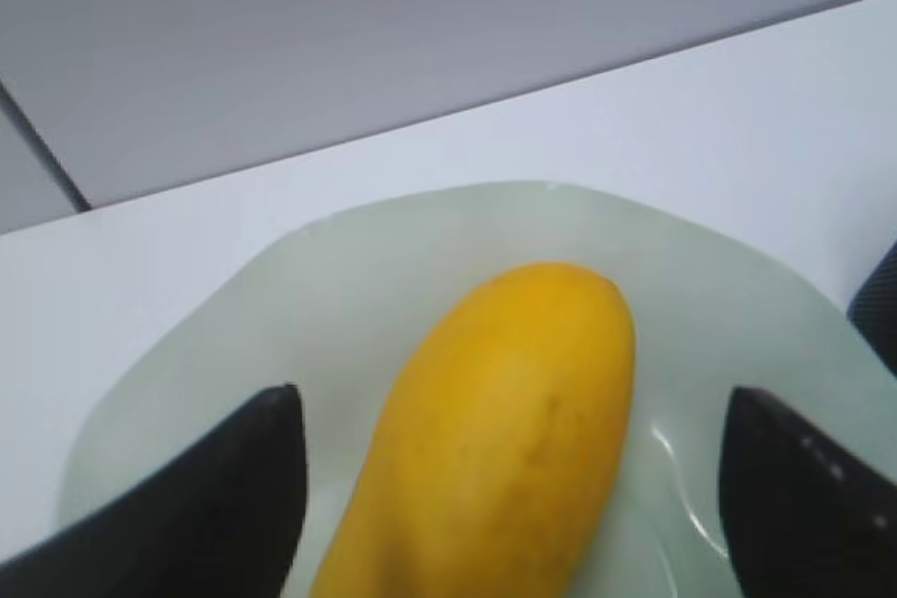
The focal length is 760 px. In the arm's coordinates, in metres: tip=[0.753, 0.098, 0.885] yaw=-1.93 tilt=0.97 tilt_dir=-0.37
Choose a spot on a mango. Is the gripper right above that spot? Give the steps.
Mango: at (463, 538)
Going straight down, the gripper lands at: (501, 551)
Gap right in the picture ~ -0.008 m
Gap up in the picture ~ 0.002 m
Picture right, in the arm's axes = (cos(yaw), sin(yaw)) = (cos(-1.93), sin(-1.93)) = (-0.352, -0.936)
Picture up, in the arm's axes = (-sin(yaw), cos(yaw)) = (0.936, -0.352)
Move = gap right * picture right + gap up * picture up = -0.008 * (-0.352, -0.936) + 0.002 * (0.936, -0.352) = (0.005, 0.007) m
New position = tip + move = (0.753, 0.098) + (0.005, 0.007) = (0.758, 0.105) m
Distance to move = sqrt(0.005**2 + 0.007**2) = 0.009 m
Lined up (within 0.02 m)? 0.009 < 0.02, so yes
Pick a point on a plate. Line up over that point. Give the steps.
Plate: at (334, 304)
Going straight down, the gripper lands at: (501, 551)
Gap right in the picture ~ -0.048 m
Gap up in the picture ~ 0.068 m
Picture right, in the arm's axes = (cos(yaw), sin(yaw)) = (cos(-1.93), sin(-1.93)) = (-0.352, -0.936)
Picture up, in the arm's axes = (-sin(yaw), cos(yaw)) = (0.936, -0.352)
Move = gap right * picture right + gap up * picture up = -0.048 * (-0.352, -0.936) + 0.068 * (0.936, -0.352) = (0.081, 0.021) m
New position = tip + move = (0.753, 0.098) + (0.081, 0.021) = (0.834, 0.119) m
Distance to move = sqrt(0.081**2 + 0.021**2) = 0.084 m
Lined up already (within 0.02 m)? 0.084 >= 0.02, so no
